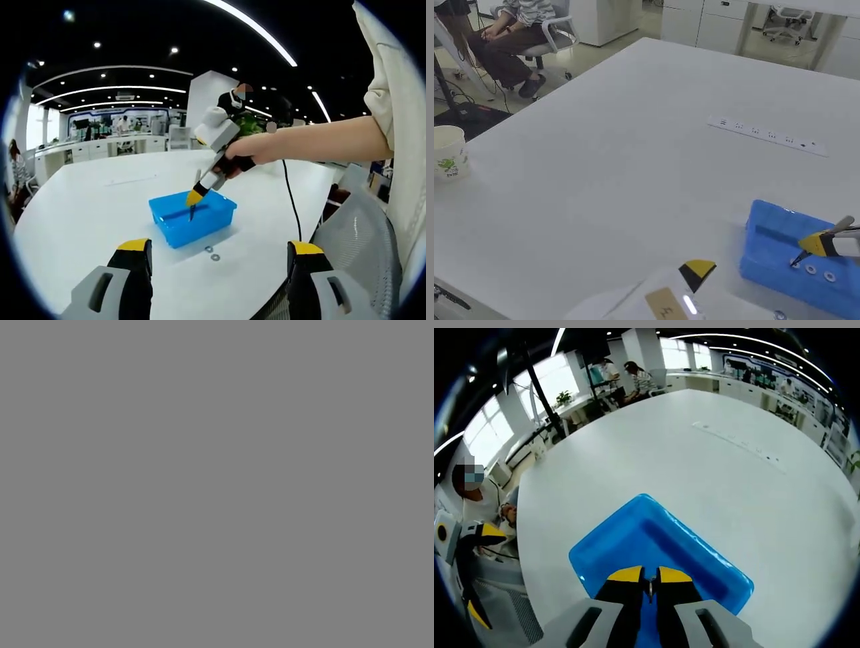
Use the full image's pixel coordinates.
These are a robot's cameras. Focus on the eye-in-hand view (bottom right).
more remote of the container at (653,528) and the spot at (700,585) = The container at (653,528).
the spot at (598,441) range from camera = 15.7 inches.
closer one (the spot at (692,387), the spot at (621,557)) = The spot at (621,557).
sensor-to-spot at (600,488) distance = 10.5 inches.
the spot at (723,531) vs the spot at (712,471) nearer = The spot at (723,531).
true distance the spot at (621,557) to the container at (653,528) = 2.4 inches.
